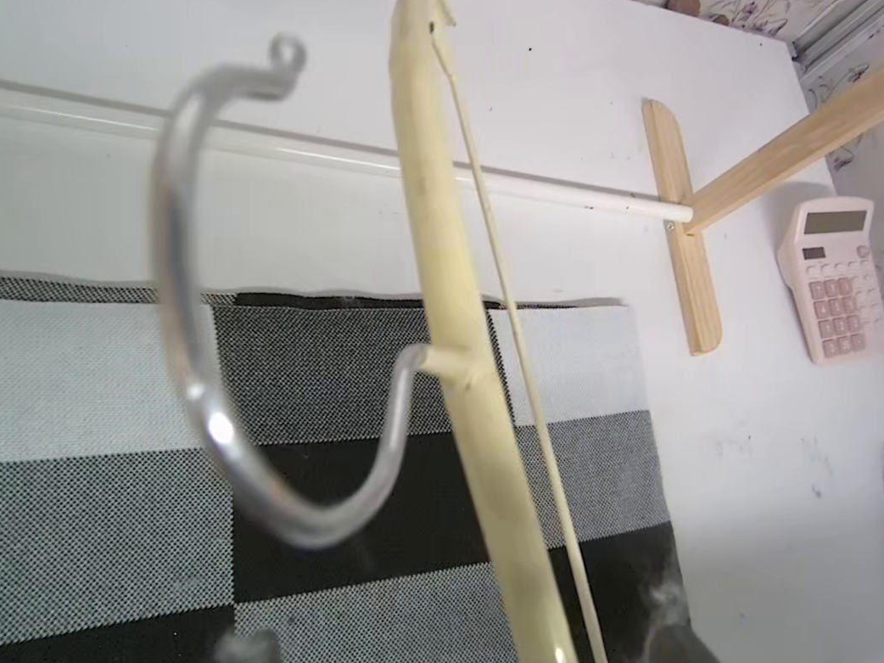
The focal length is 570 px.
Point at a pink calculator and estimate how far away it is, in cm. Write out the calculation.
Position in the image: (827, 267)
Endpoints: (820, 199), (842, 361)
Apparent span = √((842 − 820)² + (361 − 199)²) = 163 px
Real span ≈ 14.3 cm
Distance = focal length × real span / apparent span = 570 × 14.3 / 163 = 50.0 cm
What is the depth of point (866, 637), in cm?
45.5
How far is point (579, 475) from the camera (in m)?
0.384
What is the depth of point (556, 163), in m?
0.470
